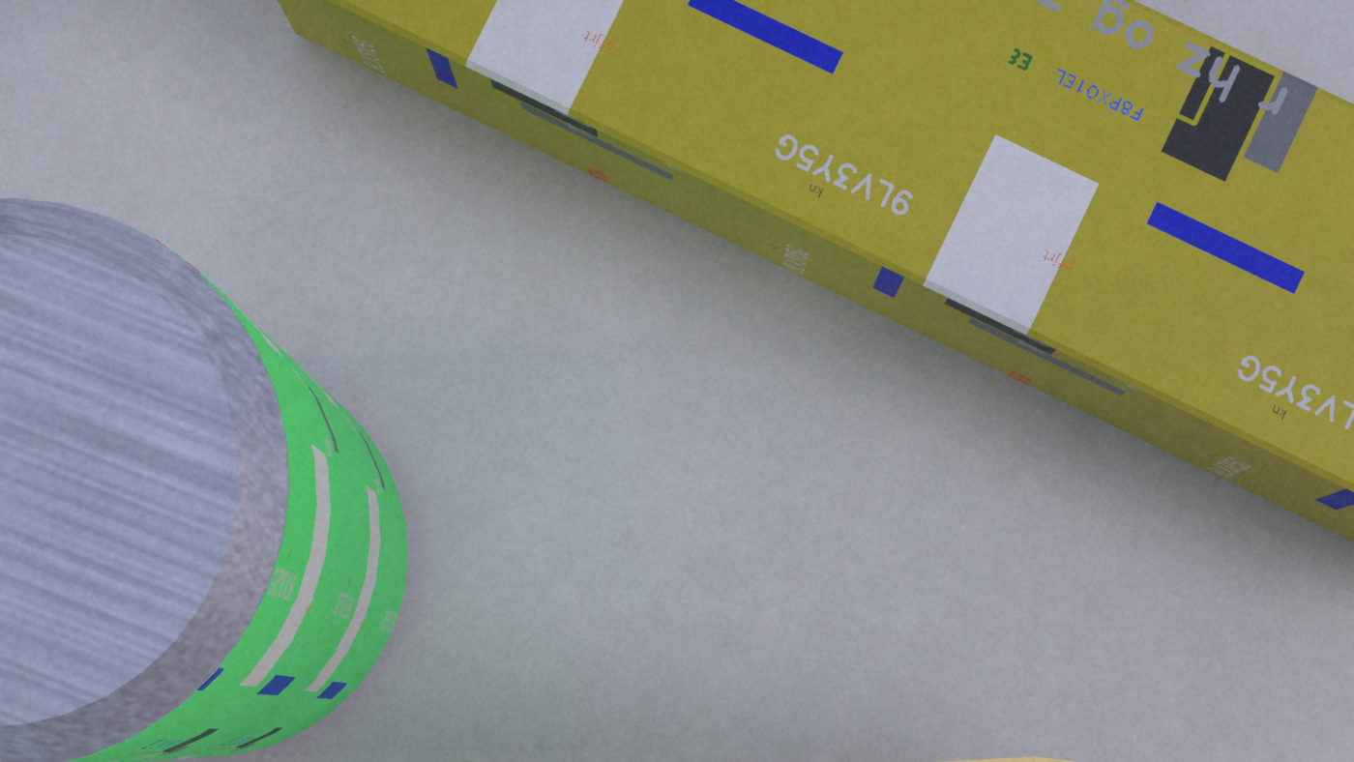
The surface at column 839, row 424 is how far from the can seen at column 171, row 510? (in cm) Answer: 15.2
Which is nearer in depth, the can seen at column 171, row 510 or the surface at column 1231, row 190? Answer: can seen at column 171, row 510
Range to the surface at column 227, row 285? (in cm) Answer: 41.6
how far is it the surface at column 227, row 285 to the surface at column 1231, row 190
(in cm) Answer: 13.5
what depth is the surface at column 1163, row 123 at
(in cm) Answer: 37.9
What's the range from the camera to the surface at column 761, row 518? (in cm) Answer: 41.2
How far does the camera sit from the surface at column 839, row 424? (in cm) Answer: 41.4
Checking: how far is the surface at column 73, row 192 from my camera right now? (in cm) Answer: 41.7
